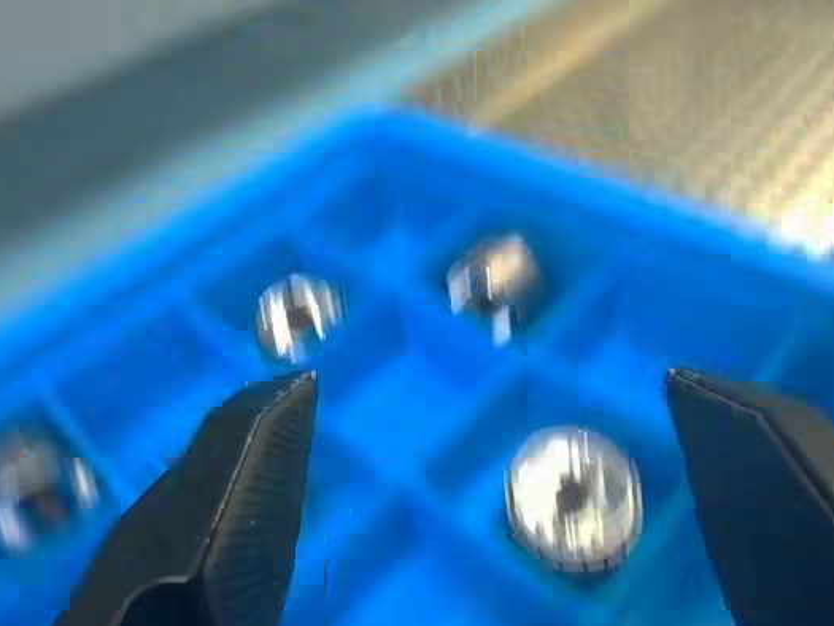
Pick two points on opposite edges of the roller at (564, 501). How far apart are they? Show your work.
Real span ≈ 3.4 cm
Edges: (504, 501), (640, 501)
Span in pixels = 640 - 504 = 136 px
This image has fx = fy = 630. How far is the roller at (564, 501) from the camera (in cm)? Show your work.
Depth = focal length × real span / span in pixels = 630 × 3.4 / 136 = 15.8 cm
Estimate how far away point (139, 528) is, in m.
0.063
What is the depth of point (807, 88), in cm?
32.6
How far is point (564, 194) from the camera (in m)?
0.206
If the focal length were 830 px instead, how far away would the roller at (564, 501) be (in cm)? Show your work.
Depth = focal length × real span / span in pixels = 830 × 3.4 / 136 = 20.8 cm
